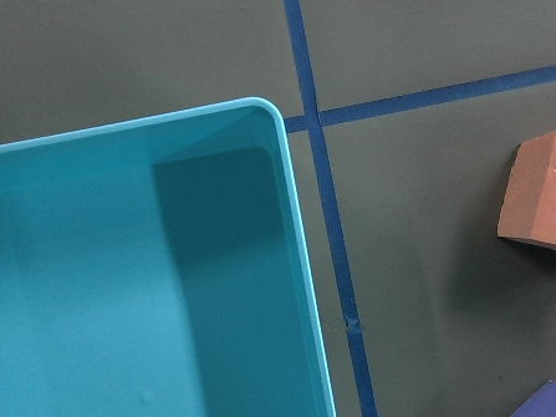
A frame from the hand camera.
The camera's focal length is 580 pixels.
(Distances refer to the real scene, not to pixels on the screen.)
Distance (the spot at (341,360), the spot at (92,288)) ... 17 cm.
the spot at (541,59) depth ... 37 cm.
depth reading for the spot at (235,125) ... 31 cm.
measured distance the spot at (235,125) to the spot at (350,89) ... 10 cm.
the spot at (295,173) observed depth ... 38 cm.
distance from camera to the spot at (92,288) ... 38 cm.
